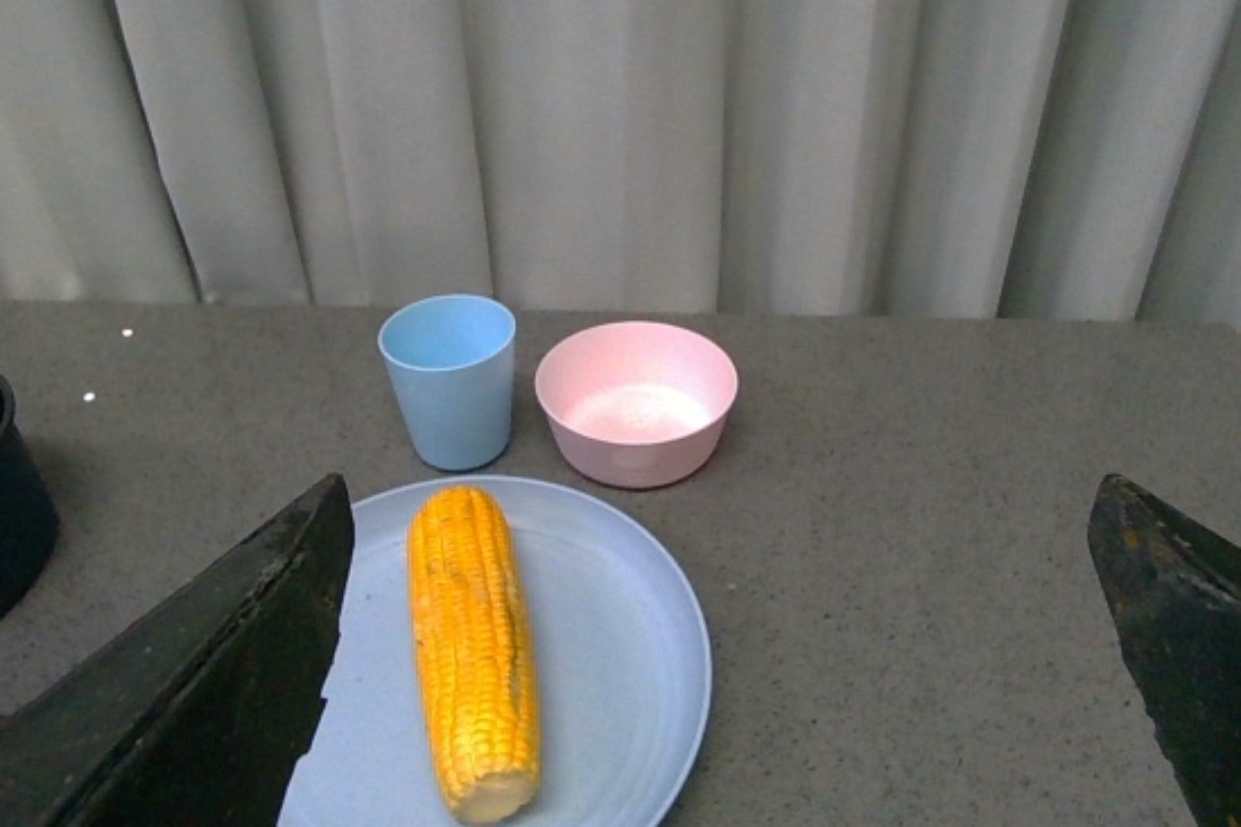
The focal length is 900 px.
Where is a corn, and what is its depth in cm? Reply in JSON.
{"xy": [471, 611], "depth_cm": 38.4}
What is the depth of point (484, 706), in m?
0.346
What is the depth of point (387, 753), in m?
0.371
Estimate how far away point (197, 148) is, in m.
0.612
